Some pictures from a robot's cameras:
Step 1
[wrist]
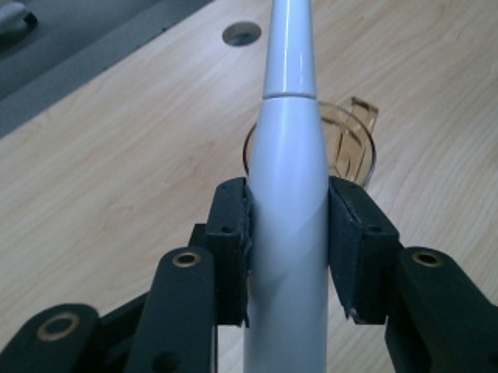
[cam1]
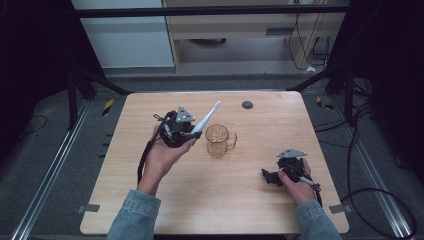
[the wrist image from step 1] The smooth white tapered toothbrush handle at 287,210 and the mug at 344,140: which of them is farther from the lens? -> The mug
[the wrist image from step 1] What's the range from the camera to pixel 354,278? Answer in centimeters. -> 7.8cm
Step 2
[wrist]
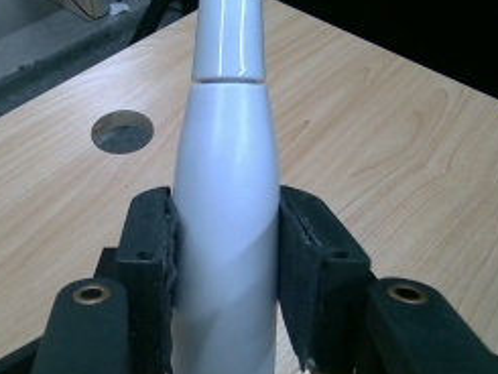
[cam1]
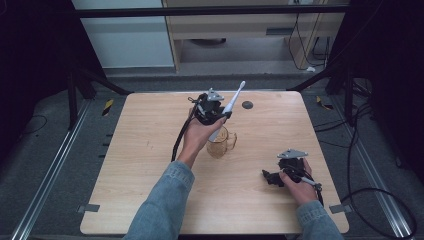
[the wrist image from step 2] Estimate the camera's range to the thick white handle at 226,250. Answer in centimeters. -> 9.0cm
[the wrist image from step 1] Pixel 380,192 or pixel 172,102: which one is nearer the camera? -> Pixel 380,192
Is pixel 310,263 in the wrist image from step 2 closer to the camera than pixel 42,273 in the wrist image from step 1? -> Yes
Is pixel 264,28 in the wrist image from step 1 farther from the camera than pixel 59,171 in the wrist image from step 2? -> Yes
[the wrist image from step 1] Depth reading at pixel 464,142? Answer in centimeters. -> 30.5cm
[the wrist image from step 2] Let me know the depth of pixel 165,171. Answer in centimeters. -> 31.7cm
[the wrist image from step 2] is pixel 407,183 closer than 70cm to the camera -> Yes
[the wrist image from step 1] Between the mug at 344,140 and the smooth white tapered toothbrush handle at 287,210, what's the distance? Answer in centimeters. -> 14.9cm
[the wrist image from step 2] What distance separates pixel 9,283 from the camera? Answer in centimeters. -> 24.4cm
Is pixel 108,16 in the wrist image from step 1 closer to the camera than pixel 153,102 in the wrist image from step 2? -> No
